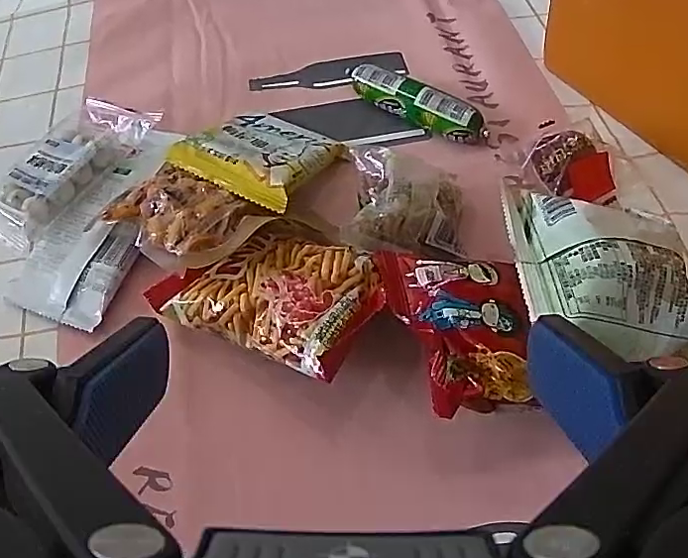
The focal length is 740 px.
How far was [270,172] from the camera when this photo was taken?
0.354 m

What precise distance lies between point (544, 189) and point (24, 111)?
333 mm

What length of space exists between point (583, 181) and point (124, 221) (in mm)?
228

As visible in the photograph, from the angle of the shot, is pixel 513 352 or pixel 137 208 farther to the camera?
pixel 137 208

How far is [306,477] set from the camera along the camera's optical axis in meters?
0.302

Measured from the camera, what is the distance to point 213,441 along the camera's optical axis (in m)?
0.313

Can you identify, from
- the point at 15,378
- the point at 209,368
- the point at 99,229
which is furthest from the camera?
the point at 99,229

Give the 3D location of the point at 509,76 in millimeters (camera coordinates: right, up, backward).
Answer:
(103, 124, -440)

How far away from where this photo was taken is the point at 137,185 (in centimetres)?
38.7

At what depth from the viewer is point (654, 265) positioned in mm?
278

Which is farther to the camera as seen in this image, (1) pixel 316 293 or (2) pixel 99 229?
(2) pixel 99 229

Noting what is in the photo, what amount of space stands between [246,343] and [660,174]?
245 millimetres

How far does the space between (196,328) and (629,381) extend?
0.853 feet

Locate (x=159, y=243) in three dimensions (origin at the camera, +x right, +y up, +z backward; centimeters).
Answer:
(-8.7, 1.5, -34.2)

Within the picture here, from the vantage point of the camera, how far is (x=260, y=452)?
310mm

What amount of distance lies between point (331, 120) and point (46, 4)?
280 mm

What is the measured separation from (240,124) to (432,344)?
0.591ft

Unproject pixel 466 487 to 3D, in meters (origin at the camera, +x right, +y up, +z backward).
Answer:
(0.050, -0.087, -0.295)

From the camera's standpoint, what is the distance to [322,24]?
1.579 feet

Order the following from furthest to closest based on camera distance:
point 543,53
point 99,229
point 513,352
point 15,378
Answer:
point 543,53
point 99,229
point 513,352
point 15,378

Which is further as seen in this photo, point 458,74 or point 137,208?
point 458,74

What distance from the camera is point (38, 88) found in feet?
1.522

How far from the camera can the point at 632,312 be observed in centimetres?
27.0
